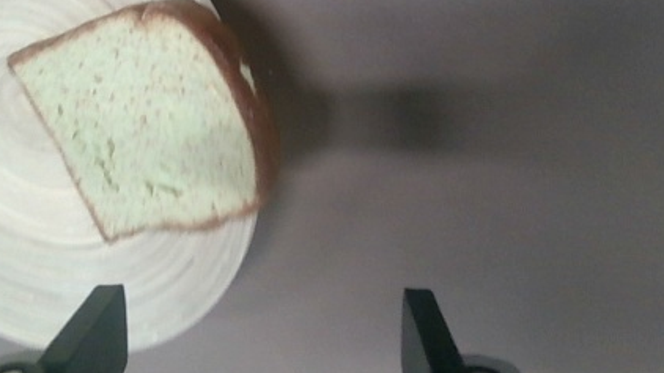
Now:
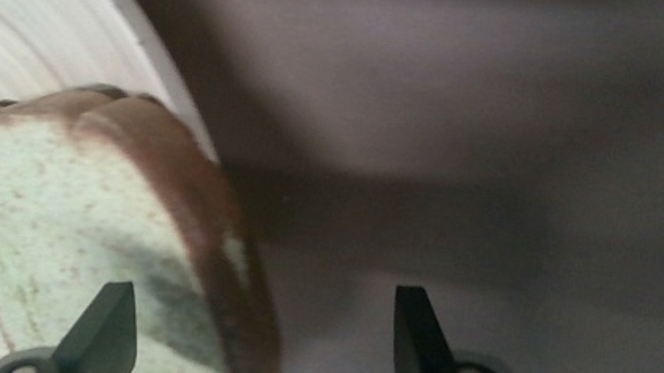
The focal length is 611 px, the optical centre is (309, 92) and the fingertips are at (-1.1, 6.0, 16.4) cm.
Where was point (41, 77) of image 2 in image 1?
[98, 9]
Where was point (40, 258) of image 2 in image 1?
[116, 122]
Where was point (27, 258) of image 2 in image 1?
[105, 126]
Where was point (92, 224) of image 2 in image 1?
[155, 78]
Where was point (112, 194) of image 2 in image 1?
[169, 51]
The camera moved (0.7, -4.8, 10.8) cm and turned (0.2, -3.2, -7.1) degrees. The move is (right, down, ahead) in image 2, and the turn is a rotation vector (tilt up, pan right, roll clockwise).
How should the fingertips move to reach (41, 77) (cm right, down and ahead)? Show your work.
In image 1: (98, 9)
Lens distortion: small
With the camera's turn undone = (98, 9) rotated by (-0.2, 3.2, 7.1) degrees = (147, -10)
Parallax in x = 147 − 41 = 106 px
Pixels from centre = 147 − 309 = -162 px
Depth = (focal length × move right − pixels from centre × move ahead) ÷ parallax = (611 × 0.7 − (-162) × 10.8) ÷ 106 = (427.7 − (-1749.6)) ÷ 106 = 2177.3 ÷ 106 = 20.5 cm
Right of the camera = (x − centre x) × depth ÷ focal length = (41 − 309) × 20.5 ÷ 611 = -9.0 cm
Down from the camera = (y − centre y) × depth ÷ focal length = (77 − 92) × 20.5 ÷ 611 = -0.5 cm
From the fingertips = (right, down, depth) − fingertips = (-9.0, -0.5, 20.5) − (-1.1, 6.0, 16.4) = (-7.9, -6.5, 4.1) cm
If I closed now, would that point be between the fingertips? no
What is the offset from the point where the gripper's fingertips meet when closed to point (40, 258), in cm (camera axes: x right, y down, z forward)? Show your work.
In image 1: (116, 122)
Lens distortion: small
With the camera's turn undone = (116, 122) rotated by (-0.2, 3.2, 7.1) degrees = (151, 102)
Parallax in y = 102 − 258 = -156 px
Pixels from centre = 102 − 92 = 10 px
Depth = (focal length × move down − pixels from centre × move ahead) ÷ parallax = (611 × (-4.8) − 10 × 10.8) ÷ (-156) = (-2932.8 − 108) ÷ (-156) = -3040.8 ÷ (-156) = 19.5 cm
Right of the camera ≈ -8.7 cm
Down from the camera ≈ 5.4 cm
From the fingertips = (right, down, depth) − fingertips = (-8.7, 5.4, 19.5) − (-1.1, 6.0, 16.4) = (-7.6, -0.6, 3.1) cm
If I closed now, would that point be between the fingertips? no
